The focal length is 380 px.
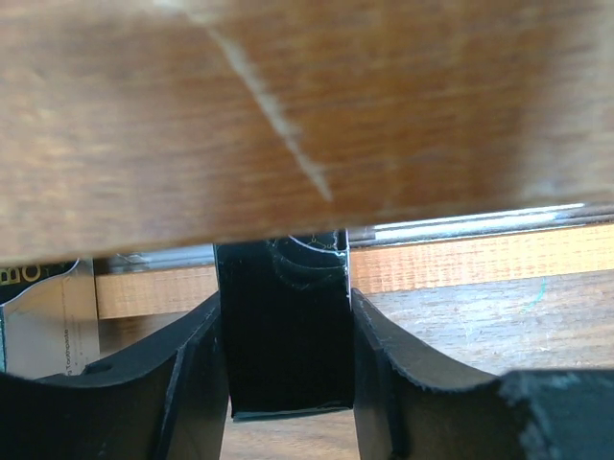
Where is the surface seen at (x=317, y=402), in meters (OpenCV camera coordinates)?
(0.001, 0.054, 0.118)

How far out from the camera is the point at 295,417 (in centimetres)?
11.9

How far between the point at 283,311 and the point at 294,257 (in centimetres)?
1.7

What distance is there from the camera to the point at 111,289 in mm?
167

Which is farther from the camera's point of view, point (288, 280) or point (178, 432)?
point (288, 280)

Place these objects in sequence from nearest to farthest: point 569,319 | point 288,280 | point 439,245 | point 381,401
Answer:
point 381,401 < point 288,280 < point 439,245 < point 569,319

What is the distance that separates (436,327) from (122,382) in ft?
0.520

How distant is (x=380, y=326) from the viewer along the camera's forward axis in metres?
0.101

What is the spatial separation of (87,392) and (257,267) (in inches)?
2.71

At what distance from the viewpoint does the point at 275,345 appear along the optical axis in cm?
11.7

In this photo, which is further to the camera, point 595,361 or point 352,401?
point 595,361

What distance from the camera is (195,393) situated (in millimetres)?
89

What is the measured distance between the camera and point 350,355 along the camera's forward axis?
11.8 centimetres

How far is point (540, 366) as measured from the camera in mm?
186

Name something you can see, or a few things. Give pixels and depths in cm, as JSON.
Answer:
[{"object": "rail", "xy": [436, 227], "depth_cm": 17.2}, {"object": "black toothpaste carton", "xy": [283, 327], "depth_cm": 11.6}]

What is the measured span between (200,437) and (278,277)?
4.7 centimetres

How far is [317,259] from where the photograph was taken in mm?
115

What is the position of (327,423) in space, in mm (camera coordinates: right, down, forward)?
(8, 99, 194)
